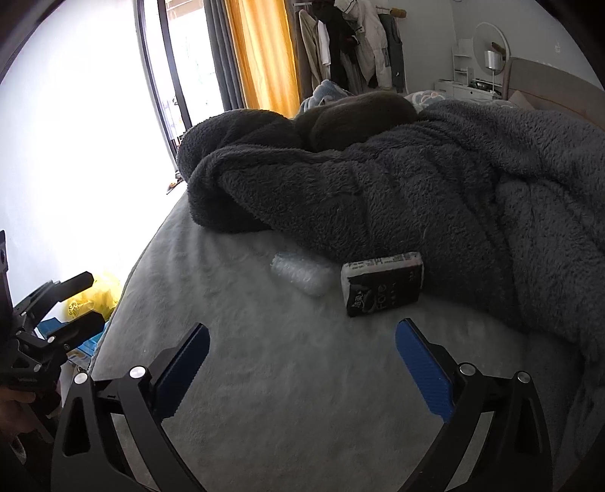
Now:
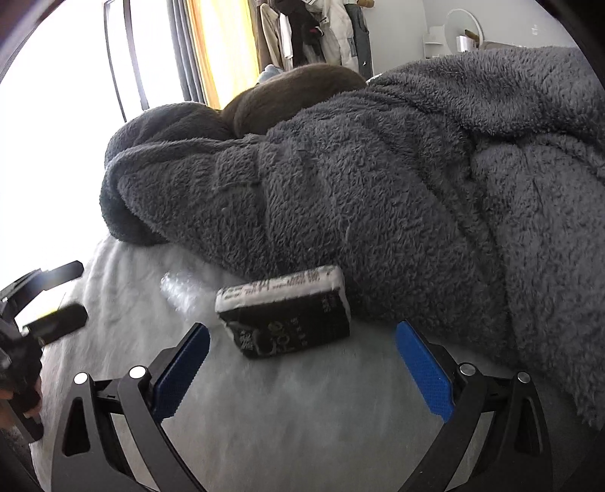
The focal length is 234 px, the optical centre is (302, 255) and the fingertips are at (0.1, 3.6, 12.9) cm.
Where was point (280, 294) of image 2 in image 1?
[390, 266]
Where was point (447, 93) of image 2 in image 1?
[483, 138]
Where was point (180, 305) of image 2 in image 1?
[300, 278]
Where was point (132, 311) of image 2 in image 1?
[234, 285]
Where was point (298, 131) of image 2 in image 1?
[377, 155]
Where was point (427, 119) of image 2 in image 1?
[467, 155]
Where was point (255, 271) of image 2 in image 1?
[356, 255]
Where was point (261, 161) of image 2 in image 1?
[359, 177]
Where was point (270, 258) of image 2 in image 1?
[370, 246]
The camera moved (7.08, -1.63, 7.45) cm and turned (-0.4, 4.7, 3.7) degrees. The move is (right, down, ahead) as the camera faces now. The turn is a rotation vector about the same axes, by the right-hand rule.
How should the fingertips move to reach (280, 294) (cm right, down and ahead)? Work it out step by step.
Same point in image 1: (390, 266)
Lens distortion: too large to triangulate
Depth by eye ≈ 12.0 cm
Right of the camera = (x - centre x) × depth / focal length = (280 - 302) × 12.0 / 234 = -1.1 cm
Down from the camera = (y - centre y) × depth / focal length = (294 - 255) × 12.0 / 234 = 2.0 cm
From the fingertips = (right, down, depth) - fingertips = (-1.1, 2.0, 12.0) - (0.1, 3.6, 12.9) = (-1.2, -1.6, -0.9) cm
Between the fingers? no
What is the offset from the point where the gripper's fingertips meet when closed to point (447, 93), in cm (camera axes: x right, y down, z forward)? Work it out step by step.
Same point in image 1: (483, 138)
Lens distortion: significant, but it mostly cancels in the depth
Corrected for the turn = (483, 138) rotated by (0.4, -4.7, -3.7) degrees = (447, 132)
Parallax in y = 132 - 93 = 39 px
Pixels from centre = 132 - 255 = -123 px
Depth = (focal length × move down - pixels from centre × move ahead) / parallax = (234 × (-1.63) - (-123) × 7.45) / 39 = (-381.42 - (-916.35)) / 39 = 534.93 / 39 = 13.7 cm
Right of the camera ≈ 12.7 cm
Down from the camera ≈ -14.2 cm
From the fingertips = (right, down, depth) - fingertips = (12.7, -14.2, 13.7) - (0.1, 3.6, 12.9) = (12.6, -17.8, 0.8) cm
Between the fingers? no
